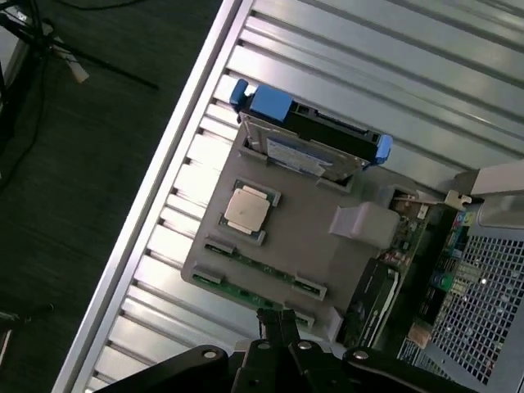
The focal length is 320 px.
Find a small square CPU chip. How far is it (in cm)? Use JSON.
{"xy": [246, 209], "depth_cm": 36.3}
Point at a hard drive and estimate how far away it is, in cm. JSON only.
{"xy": [315, 155], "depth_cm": 26.1}
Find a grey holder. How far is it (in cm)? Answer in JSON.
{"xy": [315, 241], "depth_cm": 37.1}
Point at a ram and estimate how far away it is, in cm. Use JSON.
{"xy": [264, 267], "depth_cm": 36.2}
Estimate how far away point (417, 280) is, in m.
0.363
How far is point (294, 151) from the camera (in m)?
0.281
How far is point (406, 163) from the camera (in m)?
0.378
